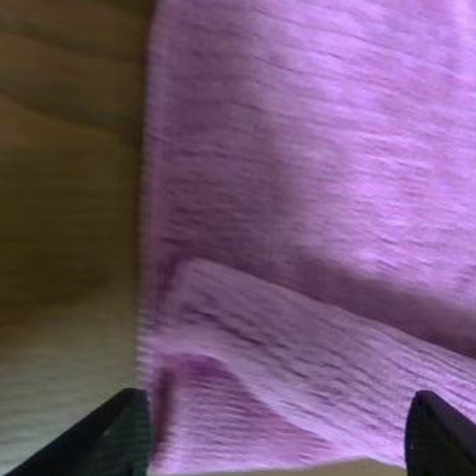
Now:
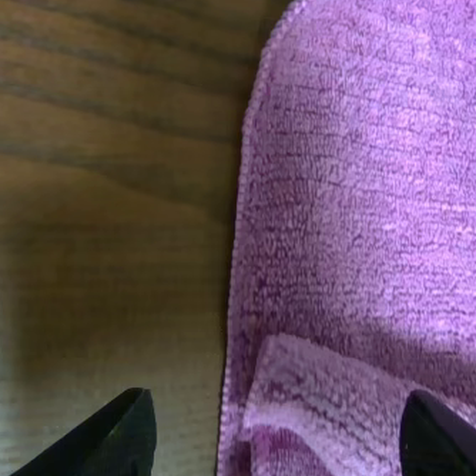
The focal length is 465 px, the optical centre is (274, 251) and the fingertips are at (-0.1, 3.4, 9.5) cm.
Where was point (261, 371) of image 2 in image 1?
[175, 297]
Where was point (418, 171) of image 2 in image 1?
[340, 98]
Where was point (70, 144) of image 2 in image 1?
out of view
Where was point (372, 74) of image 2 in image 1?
out of view
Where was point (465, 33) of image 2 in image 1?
out of view
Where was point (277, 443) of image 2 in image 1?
[199, 371]
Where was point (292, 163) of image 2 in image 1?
[206, 84]
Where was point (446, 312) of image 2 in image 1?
[372, 241]
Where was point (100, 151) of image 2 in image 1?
out of view
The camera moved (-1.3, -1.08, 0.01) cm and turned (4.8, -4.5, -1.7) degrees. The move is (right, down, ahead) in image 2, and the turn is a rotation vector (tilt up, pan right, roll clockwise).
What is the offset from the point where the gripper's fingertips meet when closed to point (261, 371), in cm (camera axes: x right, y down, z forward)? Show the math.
In image 1: (175, 297)
Lens distortion: small
Corrected for the turn = (175, 297) rotated by (-4.8, 4.5, 1.7) degrees = (210, 333)
Parallax in x = 210 - 261 = -51 px
Pixels from centre = 210 - 274 = -64 px
Depth = (focal length * move right - pixels from centre * move ahead) / parallax = (465 * (-1.3) - (-64) * 0.01) / (-51) = (-604.5 - (-0.64)) / (-51) = -603.86 / (-51) = 11.8 cm
Right of the camera = (x - centre x) * depth / focal length = (261 - 274) * 11.8 / 465 = -0.3 cm
Down from the camera = (y - centre y) * depth / focal length = (371 - 251) * 11.8 / 465 = 3.0 cm
Offset = (right, down, depth) - fingertips = (-0.3, 3.0, 11.8) - (-0.1, 3.4, 9.5) = (-0.2, -0.4, 2.3) cm
Is that point where the fingertips would close? no
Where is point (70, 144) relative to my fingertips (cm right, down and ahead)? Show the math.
In image 1: out of view, so can't triangulate
Depth by eye: about 11.6 cm
Right of the camera = (x - centre x) * depth / focal length = (70 - 274) * 11.6 / 465 = -5.1 cm
Down from the camera = (y - centre y) * depth / focal length = (144 - 251) * 11.6 / 465 = -2.7 cm
Offset = (right, down, depth) - fingertips = (-5.1, -2.7, 11.6) - (-0.1, 3.4, 9.5) = (-5.0, -6.1, 2.1) cm
Is that point where the fingertips would close? no
